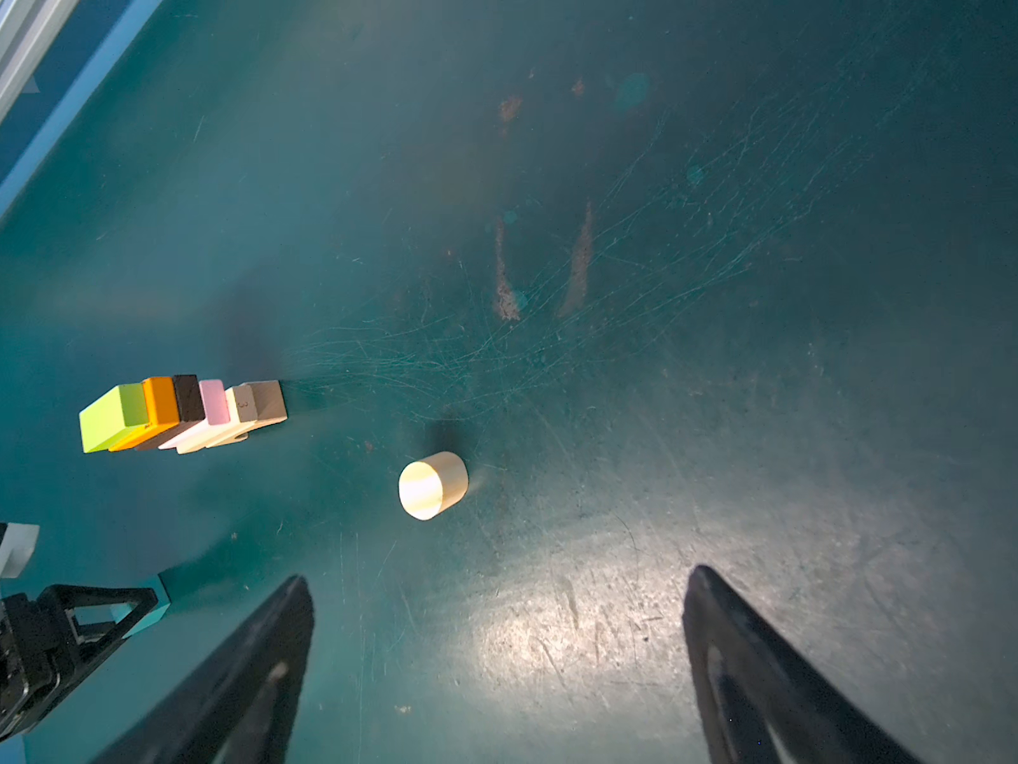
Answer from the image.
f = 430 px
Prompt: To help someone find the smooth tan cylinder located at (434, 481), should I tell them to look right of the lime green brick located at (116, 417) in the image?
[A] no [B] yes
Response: B

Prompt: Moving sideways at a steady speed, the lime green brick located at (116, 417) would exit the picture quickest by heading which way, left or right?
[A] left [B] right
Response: A

